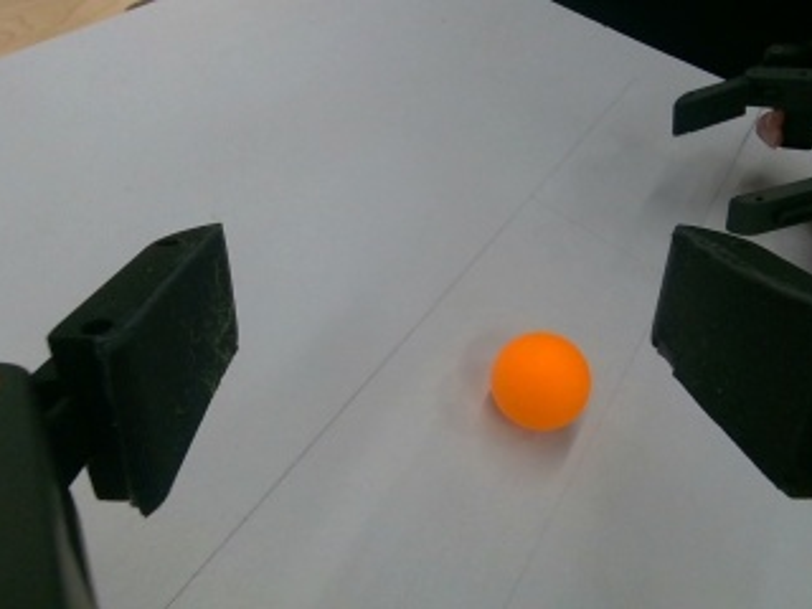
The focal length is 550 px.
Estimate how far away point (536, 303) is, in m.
0.280
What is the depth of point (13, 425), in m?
0.059
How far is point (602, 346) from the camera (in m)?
0.270
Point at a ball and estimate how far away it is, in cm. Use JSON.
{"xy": [539, 381], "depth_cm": 21.1}
